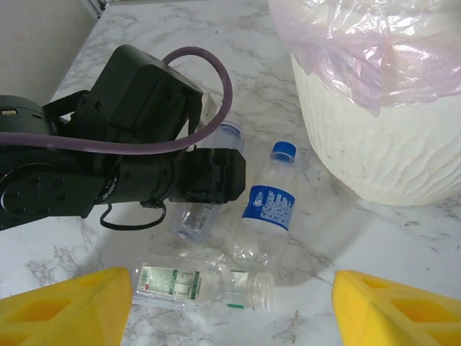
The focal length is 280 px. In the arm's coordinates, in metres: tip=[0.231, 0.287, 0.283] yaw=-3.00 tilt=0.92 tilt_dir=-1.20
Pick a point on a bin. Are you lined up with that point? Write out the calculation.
Bin: pixel (374, 137)
Where the gripper would land if lowered straight down: (298, 306)
Error right in the picture ≈ 0.078 m
Error up in the picture ≈ 0.109 m
Picture right, in the arm's axes = (cos(yaw), sin(yaw)) = (cos(-3.00), sin(-3.00)) = (-0.990, -0.141)
Picture up, in the arm's axes = (-sin(yaw), cos(yaw)) = (0.141, -0.990)
Move = error right * picture right + error up * picture up = 0.078 * (-0.990, -0.141) + 0.109 * (0.141, -0.990) = (-0.062, -0.119) m
Target = tip + move = (0.231, 0.287) + (-0.062, -0.119) = (0.169, 0.168) m
Length of the move = sqrt((-0.062)^2 + (-0.119)^2) = 0.134 m
Lined up (within 0.02 m)? 0.134 >= 0.02, so no
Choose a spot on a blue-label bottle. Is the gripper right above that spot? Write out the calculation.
Blue-label bottle: pixel (266, 208)
Where the gripper would land if lowered straight down: (298, 306)
Error right in the picture ≈ -0.021 m
Error up in the picture ≈ 0.099 m
Picture right, in the arm's axes = (cos(yaw), sin(yaw)) = (cos(-3.00), sin(-3.00)) = (-0.990, -0.141)
Picture up, in the arm's axes = (-sin(yaw), cos(yaw)) = (0.141, -0.990)
Move = error right * picture right + error up * picture up = -0.021 * (-0.990, -0.141) + 0.099 * (0.141, -0.990) = (0.035, -0.095) m
Target = tip + move = (0.231, 0.287) + (0.035, -0.095) = (0.266, 0.192) m
Length of the move = sqrt(0.035^2 + (-0.095)^2) = 0.101 m
Lined up (within 0.02 m)? 0.101 >= 0.02, so no
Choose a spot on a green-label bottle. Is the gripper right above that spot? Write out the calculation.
Green-label bottle: pixel (202, 285)
Where the gripper would land if lowered straight down: (298, 306)
Error right in the picture ≈ -0.097 m
Error up in the picture ≈ 0.020 m
Picture right, in the arm's axes = (cos(yaw), sin(yaw)) = (cos(-3.00), sin(-3.00)) = (-0.990, -0.141)
Picture up, in the arm's axes = (-sin(yaw), cos(yaw)) = (0.141, -0.990)
Move = error right * picture right + error up * picture up = -0.097 * (-0.990, -0.141) + 0.020 * (0.141, -0.990) = (0.099, -0.006) m
Target = tip + move = (0.231, 0.287) + (0.099, -0.006) = (0.330, 0.281) m
Length of the move = sqrt(0.099^2 + (-0.006)^2) = 0.099 m
Lined up (within 0.02 m)? 0.099 >= 0.02, so no
